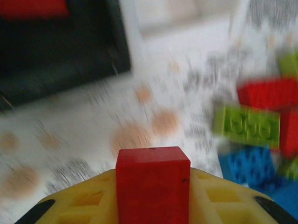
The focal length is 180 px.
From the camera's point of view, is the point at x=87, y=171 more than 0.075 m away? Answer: Yes
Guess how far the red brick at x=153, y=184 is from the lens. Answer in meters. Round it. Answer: 0.07 m
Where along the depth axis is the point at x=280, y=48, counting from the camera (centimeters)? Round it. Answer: 23 cm
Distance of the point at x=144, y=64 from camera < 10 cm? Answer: No
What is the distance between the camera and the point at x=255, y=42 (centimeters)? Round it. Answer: 23 cm
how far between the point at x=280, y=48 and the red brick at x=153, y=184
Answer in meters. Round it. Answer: 0.26 m
